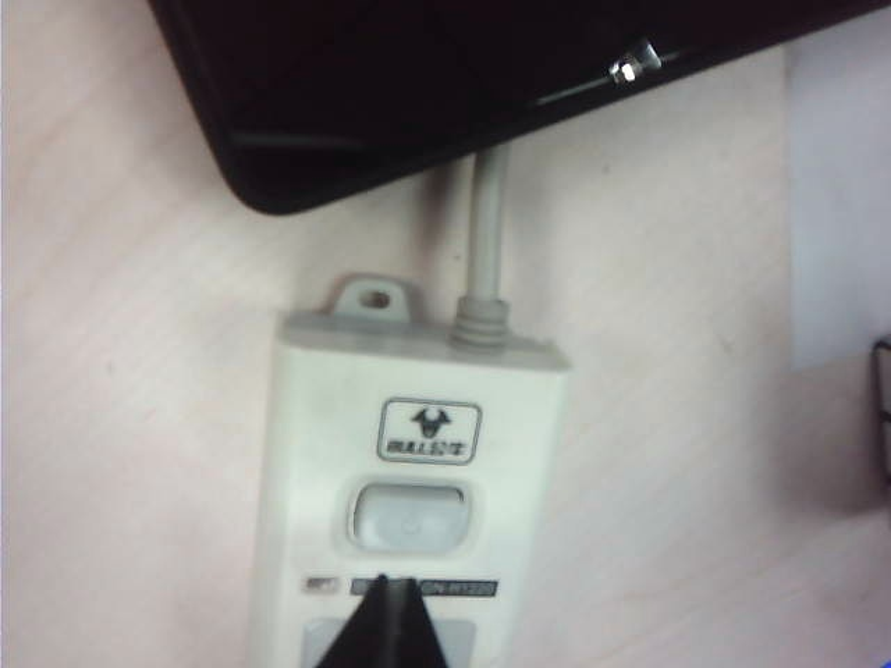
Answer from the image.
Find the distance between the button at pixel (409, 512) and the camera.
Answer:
12.1 centimeters.
